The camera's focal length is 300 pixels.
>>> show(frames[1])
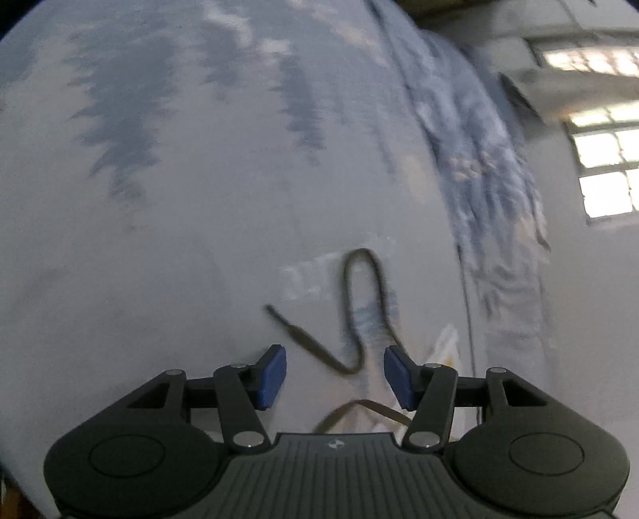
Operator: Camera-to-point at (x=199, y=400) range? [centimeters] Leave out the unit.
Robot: 8.8
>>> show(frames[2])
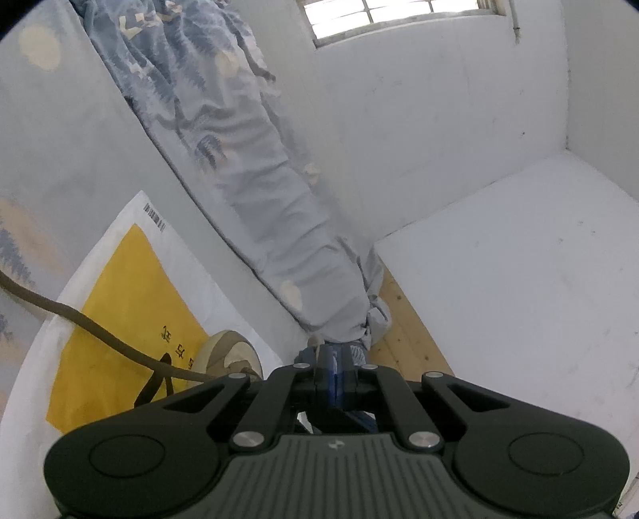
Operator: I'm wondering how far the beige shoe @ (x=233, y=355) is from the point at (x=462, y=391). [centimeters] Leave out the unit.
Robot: 24.5
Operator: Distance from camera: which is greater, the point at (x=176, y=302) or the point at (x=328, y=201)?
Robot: point at (x=328, y=201)
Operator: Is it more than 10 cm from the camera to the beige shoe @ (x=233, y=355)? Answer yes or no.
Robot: Yes.
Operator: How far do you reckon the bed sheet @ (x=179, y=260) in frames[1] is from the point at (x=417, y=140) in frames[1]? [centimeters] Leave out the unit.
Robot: 45.9
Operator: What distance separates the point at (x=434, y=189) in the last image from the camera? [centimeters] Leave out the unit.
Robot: 169.6
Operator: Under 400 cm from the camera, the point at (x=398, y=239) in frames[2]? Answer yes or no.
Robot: Yes.
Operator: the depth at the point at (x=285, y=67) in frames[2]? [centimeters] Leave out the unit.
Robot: 99.3
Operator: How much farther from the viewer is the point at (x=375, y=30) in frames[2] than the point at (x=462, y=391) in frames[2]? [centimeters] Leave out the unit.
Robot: 92.8
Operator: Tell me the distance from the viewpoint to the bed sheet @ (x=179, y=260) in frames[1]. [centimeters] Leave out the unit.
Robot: 11.7
